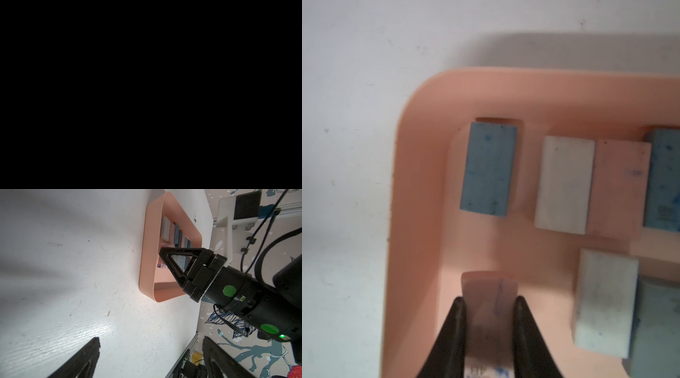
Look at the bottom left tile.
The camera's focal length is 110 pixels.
> How far must the arm move sideways so the gripper is aligned with the box at 147,263?
left 0.6 centimeters
> From the hand camera, give the box at 147,263's vertical offset from the gripper centerline.
A: up 2.8 centimeters
B: down 2.8 centimeters
A
> What depth would a depth sensor at the camera report for the box at 147,263?
A: 19.6 centimeters
B: 41.6 centimeters
A
